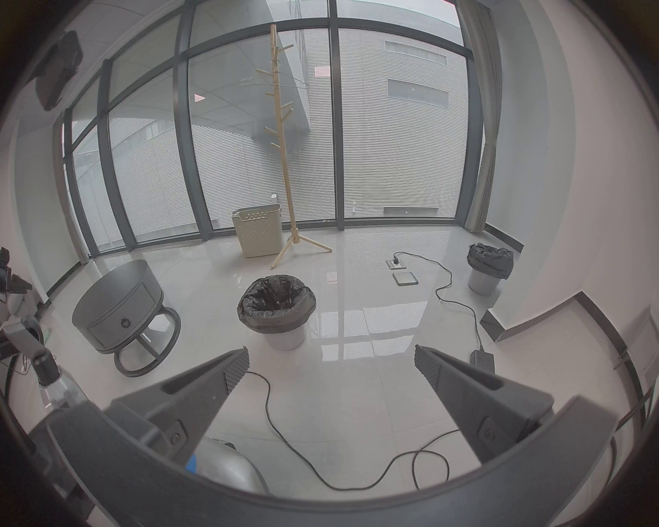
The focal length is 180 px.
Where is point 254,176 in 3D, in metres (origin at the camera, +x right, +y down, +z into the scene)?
(-0.741, -0.854, 1.569)

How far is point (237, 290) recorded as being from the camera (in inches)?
40.44

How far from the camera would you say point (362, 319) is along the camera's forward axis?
0.812 m

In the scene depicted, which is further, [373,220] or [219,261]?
[373,220]

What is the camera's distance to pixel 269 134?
1.380 m

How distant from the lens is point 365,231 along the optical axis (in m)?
1.707

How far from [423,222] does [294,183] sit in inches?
56.54

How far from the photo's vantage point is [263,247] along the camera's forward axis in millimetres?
1338

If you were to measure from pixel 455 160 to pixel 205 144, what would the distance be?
2632 millimetres

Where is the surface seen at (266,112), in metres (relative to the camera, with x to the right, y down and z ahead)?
(-0.575, -1.359, 1.260)

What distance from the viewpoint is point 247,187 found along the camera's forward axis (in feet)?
5.321

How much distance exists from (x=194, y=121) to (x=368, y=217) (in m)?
2.088

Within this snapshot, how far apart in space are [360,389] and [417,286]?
683 millimetres

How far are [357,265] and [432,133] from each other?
1.581m

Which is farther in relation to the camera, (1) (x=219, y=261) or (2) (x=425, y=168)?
(2) (x=425, y=168)

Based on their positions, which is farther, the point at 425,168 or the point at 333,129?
the point at 425,168

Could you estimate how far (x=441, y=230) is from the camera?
171.5 cm

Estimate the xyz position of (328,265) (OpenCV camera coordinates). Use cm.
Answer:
(-0.9, 1.9, 122.1)

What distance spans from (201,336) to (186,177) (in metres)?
1.560

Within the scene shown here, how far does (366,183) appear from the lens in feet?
5.418

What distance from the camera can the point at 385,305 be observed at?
880 millimetres
